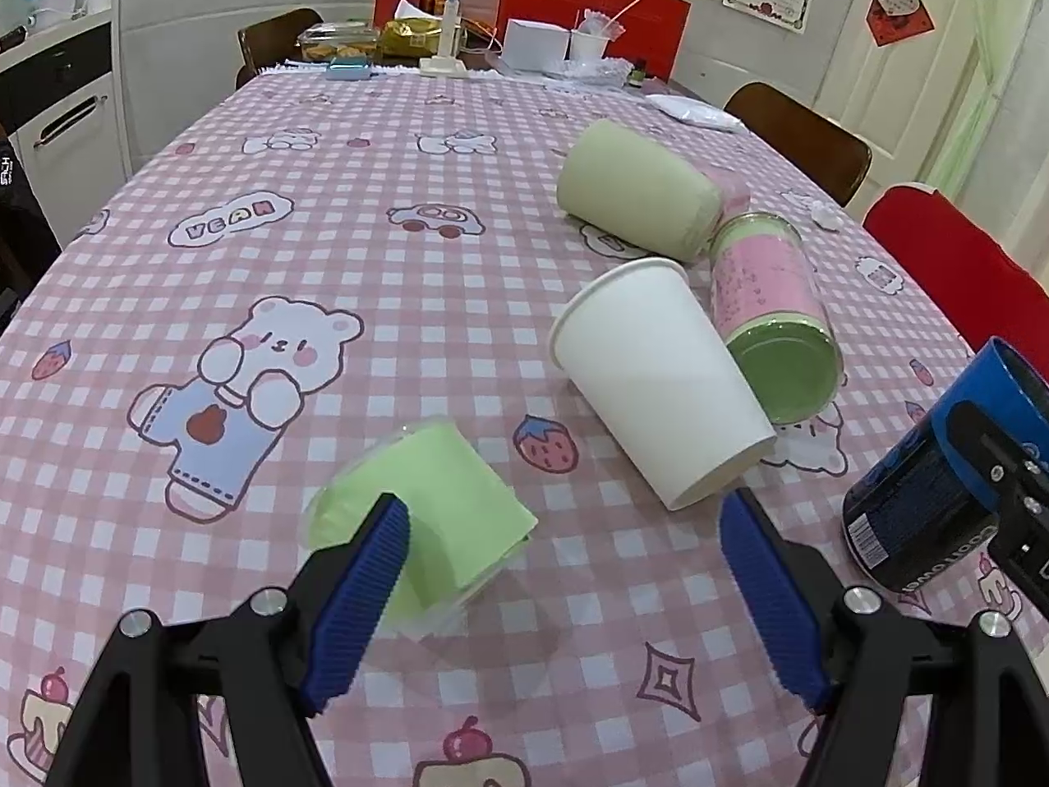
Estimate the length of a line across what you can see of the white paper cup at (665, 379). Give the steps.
True size ≈ 5.7 cm
Opposite edges: (604, 423), (721, 340)
Apparent size = √((721 − 604)² + (423 − 340)²) = 143 px
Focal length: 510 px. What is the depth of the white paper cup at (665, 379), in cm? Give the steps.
Distance = focal length × true size / apparent size = 510 × 5.7 / 143 = 20.3 cm
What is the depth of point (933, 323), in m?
0.413
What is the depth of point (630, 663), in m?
0.152
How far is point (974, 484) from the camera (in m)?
0.139
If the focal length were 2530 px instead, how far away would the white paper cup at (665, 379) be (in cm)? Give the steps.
Distance = focal length × true size / apparent size = 2530 × 5.7 / 143 = 100.8 cm
